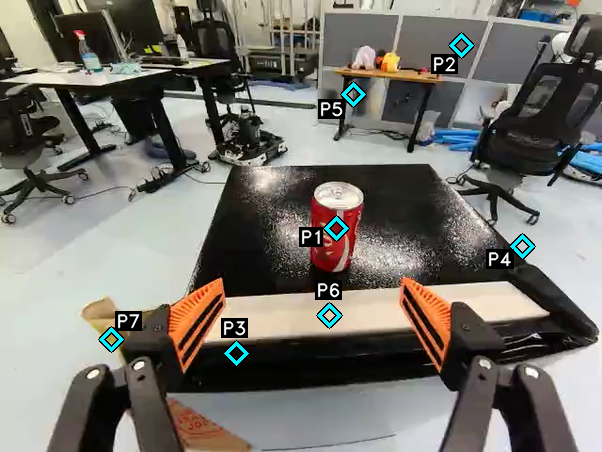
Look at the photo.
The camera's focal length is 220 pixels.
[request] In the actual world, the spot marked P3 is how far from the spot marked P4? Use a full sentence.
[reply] Between the spot marked P3 and the spot marked P4, the distance is 1.95 meters.
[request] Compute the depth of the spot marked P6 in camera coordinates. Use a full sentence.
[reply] The estimated depth of the spot marked P6 from the camera is 0.25 meters.
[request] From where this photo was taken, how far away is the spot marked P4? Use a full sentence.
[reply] The spot marked P4 has a depth from the camera of 1.48 meters.
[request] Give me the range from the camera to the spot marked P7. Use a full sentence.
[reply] The camera sees the spot marked P7 at a depth of 0.83 meters.
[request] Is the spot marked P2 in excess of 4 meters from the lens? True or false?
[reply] false
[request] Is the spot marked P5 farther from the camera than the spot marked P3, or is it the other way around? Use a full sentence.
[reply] Of the spot marked P5 and the spot marked P3, the more distant from the viewpoint is the spot marked P5.
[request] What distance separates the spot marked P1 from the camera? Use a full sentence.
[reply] Seen from the camera, the spot marked P1 lies at a depth of 0.25 meters.
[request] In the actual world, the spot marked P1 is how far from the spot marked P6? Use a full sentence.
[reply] The vector from the spot marked P1 to the spot marked P6 has a length of 0.10 meters.
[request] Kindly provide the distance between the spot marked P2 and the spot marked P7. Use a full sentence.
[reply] The actual distance between the spot marked P2 and the spot marked P7 is close to 3.61 meters.
